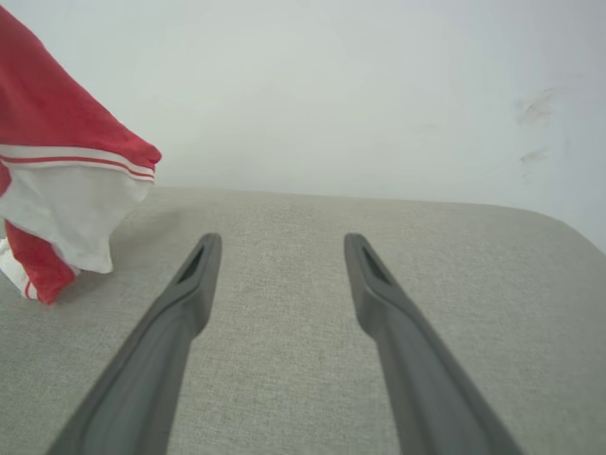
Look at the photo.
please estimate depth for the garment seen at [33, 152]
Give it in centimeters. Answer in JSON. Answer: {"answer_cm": 21.6}
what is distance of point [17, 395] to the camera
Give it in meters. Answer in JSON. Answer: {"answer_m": 0.212}
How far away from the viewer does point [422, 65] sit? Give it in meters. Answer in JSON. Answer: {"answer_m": 0.542}
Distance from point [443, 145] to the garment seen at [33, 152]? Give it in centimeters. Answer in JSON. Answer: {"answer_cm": 62.5}
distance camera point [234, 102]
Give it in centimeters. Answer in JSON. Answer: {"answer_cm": 59.9}
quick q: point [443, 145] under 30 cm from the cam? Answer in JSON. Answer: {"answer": false}
